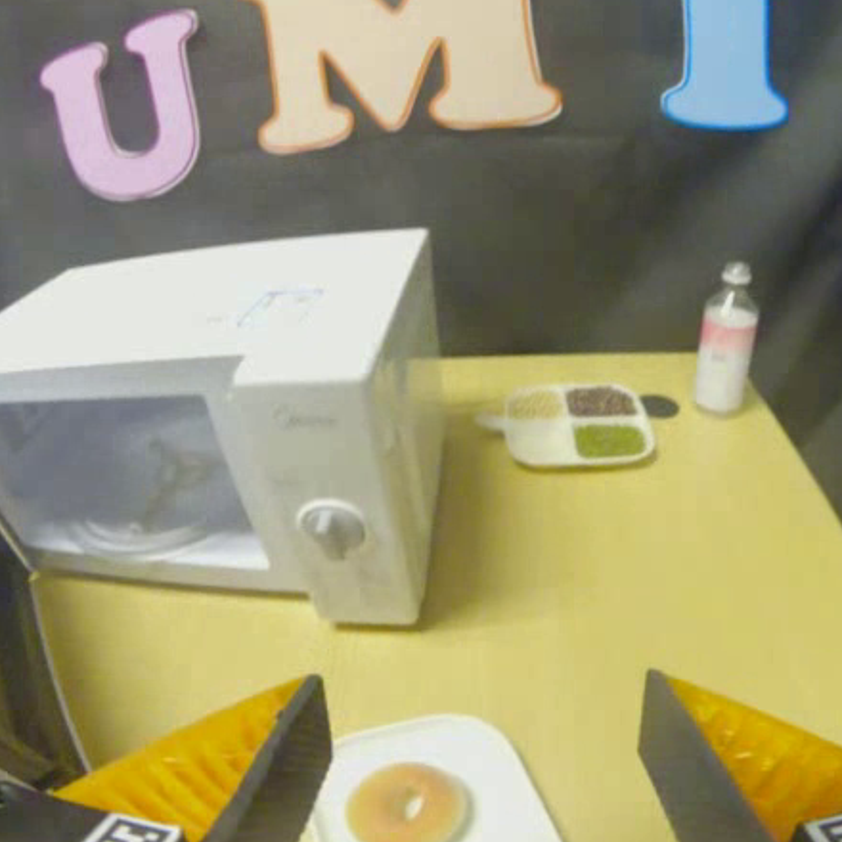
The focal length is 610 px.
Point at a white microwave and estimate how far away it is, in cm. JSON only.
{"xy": [171, 431], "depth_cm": 63.5}
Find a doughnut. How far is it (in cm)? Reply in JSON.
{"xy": [410, 798], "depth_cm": 30.5}
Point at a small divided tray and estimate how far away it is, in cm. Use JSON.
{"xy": [571, 425], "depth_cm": 67.4}
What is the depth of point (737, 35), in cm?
54.3
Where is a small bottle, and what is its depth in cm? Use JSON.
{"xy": [724, 354], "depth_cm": 64.4}
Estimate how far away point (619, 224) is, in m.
0.717
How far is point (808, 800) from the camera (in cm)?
7.8
